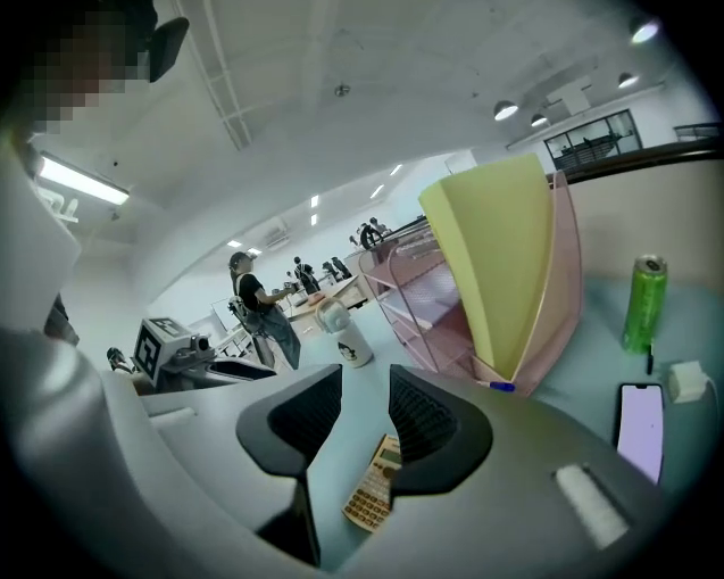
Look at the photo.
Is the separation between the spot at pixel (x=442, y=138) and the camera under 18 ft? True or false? true
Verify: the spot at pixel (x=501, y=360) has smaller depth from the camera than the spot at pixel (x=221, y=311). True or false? true
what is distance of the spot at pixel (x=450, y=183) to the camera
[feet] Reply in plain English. 0.5 ft from the camera.
